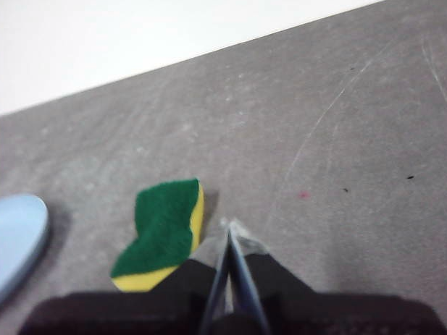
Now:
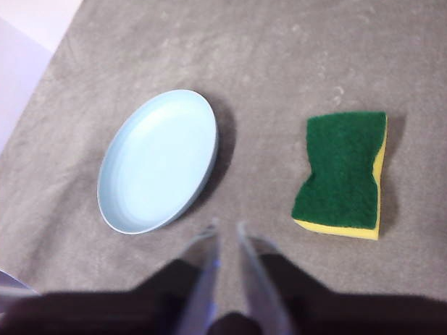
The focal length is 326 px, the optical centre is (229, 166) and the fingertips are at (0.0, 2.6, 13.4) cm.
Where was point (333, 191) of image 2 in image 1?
[152, 240]
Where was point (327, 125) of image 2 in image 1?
[152, 192]
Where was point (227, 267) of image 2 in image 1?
out of view
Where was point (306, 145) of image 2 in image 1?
[135, 218]
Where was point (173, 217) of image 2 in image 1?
out of view
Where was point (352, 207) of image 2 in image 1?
[168, 249]
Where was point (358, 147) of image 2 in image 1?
[176, 205]
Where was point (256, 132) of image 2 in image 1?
[91, 225]
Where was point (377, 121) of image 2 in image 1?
[192, 185]
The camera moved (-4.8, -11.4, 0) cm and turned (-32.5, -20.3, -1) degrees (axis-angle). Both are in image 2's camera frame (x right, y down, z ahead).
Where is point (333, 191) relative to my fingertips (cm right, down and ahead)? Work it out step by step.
In image 1: (152, 240)
Lens distortion: small
With the camera's turn undone = (152, 240) rotated by (32.5, 20.3, 1) degrees = (272, 47)
Shift in y = 47 - 191 = -144 px
Pixels from centre = 47 - 166 = -119 px
Depth = (focal length * move down - pixels from centre * move ahead) / shift = (326 * (-11.4) - (-119) * 0) / (-144) = (-3716.4 - 0) / (-144) = -3716.4 / (-144) = 25.8 cm
Right of the camera = (x - centre x) * depth / focal length = (333 - 229) * 25.8 / 326 = 8.2 cm
Down from the camera = (y - centre y) * depth / focal length = (191 - 166) * 25.8 / 326 = 2.0 cm
From the fingertips = (right, down, depth) - fingertips = (8.2, 2.0, 25.8) - (0.0, 2.6, 13.4) = (8.2, -0.6, 12.4) cm
Between the fingers? no
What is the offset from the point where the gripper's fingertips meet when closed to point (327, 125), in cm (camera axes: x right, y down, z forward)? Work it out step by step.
In image 1: (152, 192)
Lens distortion: small
With the camera's turn undone = (152, 192) rotated by (32.5, 20.3, 1) degrees = (272, -8)
Shift in y = -8 - 125 = -133 px
Pixels from centre = -8 - 166 = -174 px
Depth = (focal length * move down - pixels from centre * move ahead) / shift = (326 * (-11.4) - (-174) * 0) / (-133) = (-3716.4 - 0) / (-133) = -3716.4 / (-133) = 27.9 cm
Right of the camera = (x - centre x) * depth / focal length = (327 - 229) * 27.9 / 326 = 8.4 cm
Down from the camera = (y - centre y) * depth / focal length = (125 - 166) * 27.9 / 326 = -3.5 cm
From the fingertips = (right, down, depth) - fingertips = (8.4, -3.5, 27.9) - (0.0, 2.6, 13.4) = (8.4, -6.1, 14.5) cm
Between the fingers? no
